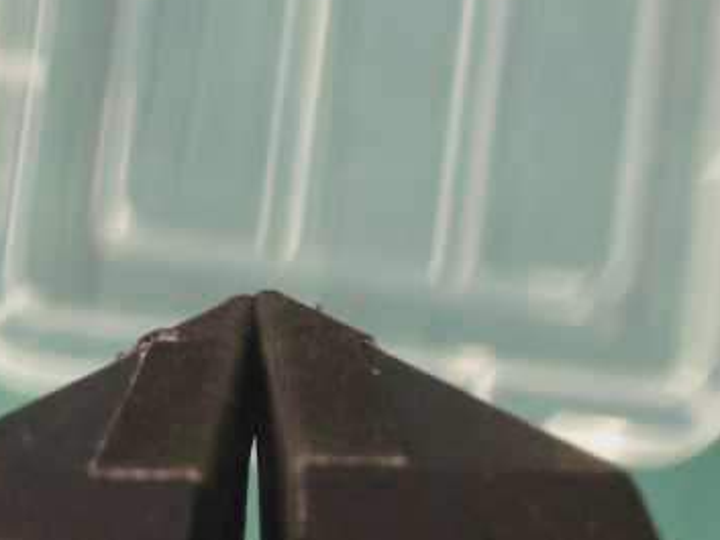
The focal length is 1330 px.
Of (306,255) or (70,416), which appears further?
(306,255)

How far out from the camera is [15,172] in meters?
0.310

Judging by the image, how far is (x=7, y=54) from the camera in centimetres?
31.0

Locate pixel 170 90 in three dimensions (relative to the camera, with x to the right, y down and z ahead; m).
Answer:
(-0.046, -0.043, 0.316)

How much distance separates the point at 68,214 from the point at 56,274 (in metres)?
0.014

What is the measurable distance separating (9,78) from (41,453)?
0.767 ft

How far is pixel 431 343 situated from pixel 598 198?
0.055 m

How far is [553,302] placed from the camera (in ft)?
1.077

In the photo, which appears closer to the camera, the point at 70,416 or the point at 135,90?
the point at 70,416

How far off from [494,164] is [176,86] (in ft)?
0.262

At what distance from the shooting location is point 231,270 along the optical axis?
318 millimetres

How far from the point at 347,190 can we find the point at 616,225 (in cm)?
6.7

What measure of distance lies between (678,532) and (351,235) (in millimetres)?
109

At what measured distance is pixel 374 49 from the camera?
1.062 feet

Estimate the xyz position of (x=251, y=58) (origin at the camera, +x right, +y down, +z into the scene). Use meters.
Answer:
(-0.026, -0.051, 0.319)

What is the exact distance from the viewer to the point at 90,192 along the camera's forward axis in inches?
12.33

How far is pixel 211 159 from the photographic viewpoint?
12.50 inches

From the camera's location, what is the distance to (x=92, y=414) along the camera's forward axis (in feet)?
0.327

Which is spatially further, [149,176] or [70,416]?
[149,176]

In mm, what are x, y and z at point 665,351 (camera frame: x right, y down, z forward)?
(75, 20, 331)

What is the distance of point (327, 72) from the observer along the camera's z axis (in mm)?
322
